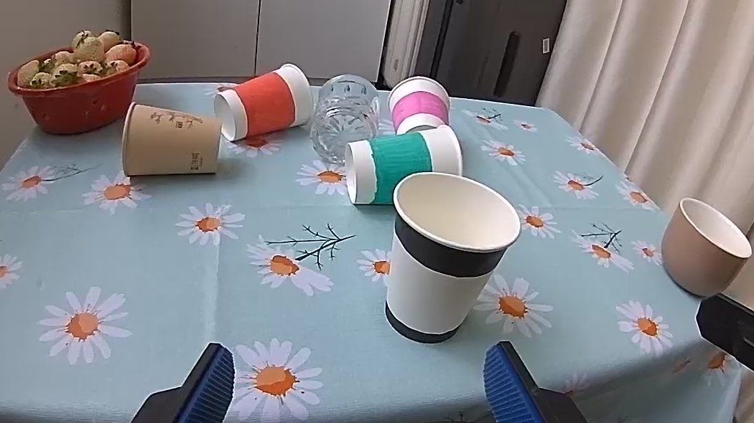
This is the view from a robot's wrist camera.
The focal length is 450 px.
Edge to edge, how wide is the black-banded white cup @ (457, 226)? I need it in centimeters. 6.3
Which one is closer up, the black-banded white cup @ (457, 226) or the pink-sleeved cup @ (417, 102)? black-banded white cup
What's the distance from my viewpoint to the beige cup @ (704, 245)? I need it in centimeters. 32.8
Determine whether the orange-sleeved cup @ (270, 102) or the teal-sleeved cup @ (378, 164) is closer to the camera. teal-sleeved cup
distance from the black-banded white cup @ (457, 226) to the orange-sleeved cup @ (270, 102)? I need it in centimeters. 27.1
